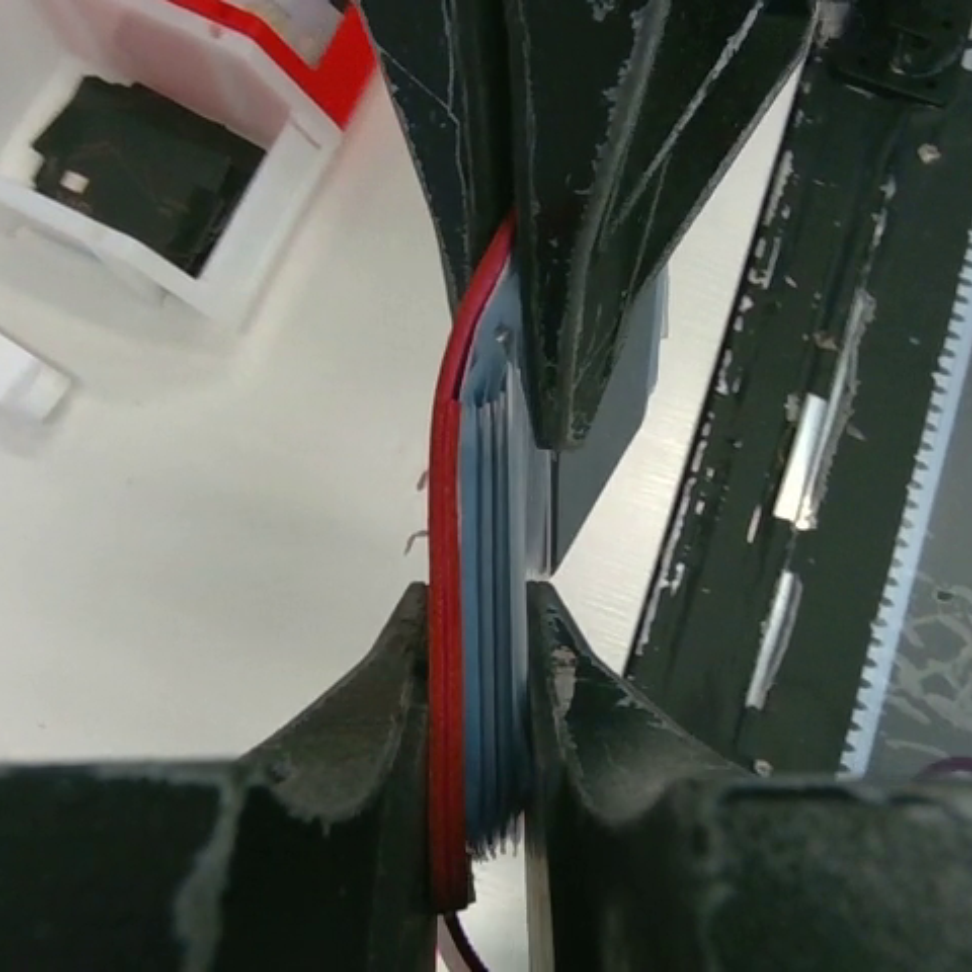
> Quick check: fingertips to the white bin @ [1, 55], along the approach axis, how far?
It's 367 mm.
> Camera view: the white bin left or right of the gripper?
For the white bin, it's left.
